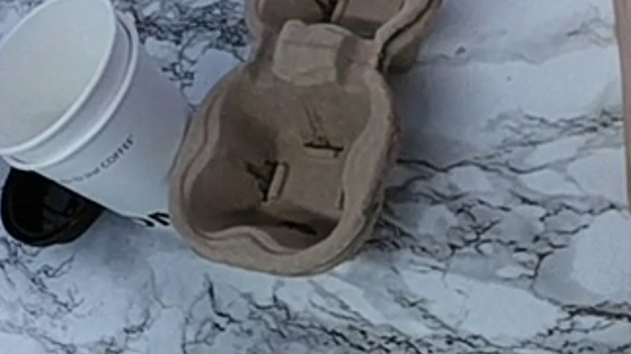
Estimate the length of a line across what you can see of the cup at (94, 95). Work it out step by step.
Actual size ≈ 7.7 cm
Edge pixels: (58, 180), (127, 22)
Size in the image = sqrt((127 - 58)^2 + (180 - 22)^2) = 172 px
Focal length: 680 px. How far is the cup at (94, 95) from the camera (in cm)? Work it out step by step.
Distance from the camera = focal length * actual size / size in the image = 680 * 7.7 / 172 = 30.4 cm
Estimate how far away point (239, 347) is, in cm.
32.5
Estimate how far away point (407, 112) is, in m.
0.353
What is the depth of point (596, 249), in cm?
28.0
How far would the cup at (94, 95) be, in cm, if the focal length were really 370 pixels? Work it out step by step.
Distance from the camera = focal length * actual size / size in the image = 370 * 7.7 / 172 = 16.6 cm
